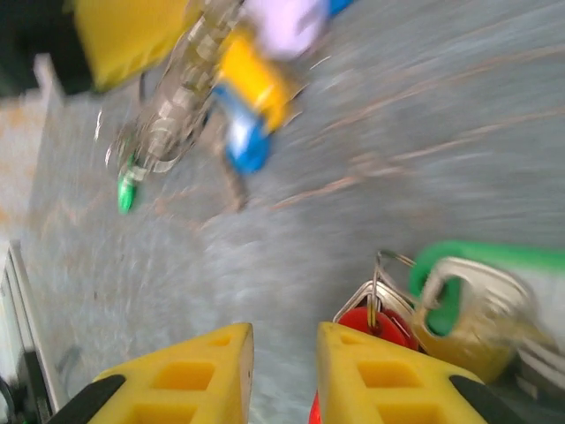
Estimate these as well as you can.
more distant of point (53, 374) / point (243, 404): Point (53, 374)
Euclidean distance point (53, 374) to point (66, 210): 14.0 cm
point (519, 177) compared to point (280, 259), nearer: Point (519, 177)
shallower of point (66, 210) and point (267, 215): Point (267, 215)
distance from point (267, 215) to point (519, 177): 7.8 cm
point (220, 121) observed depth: 15.2 cm
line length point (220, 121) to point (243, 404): 11.3 cm
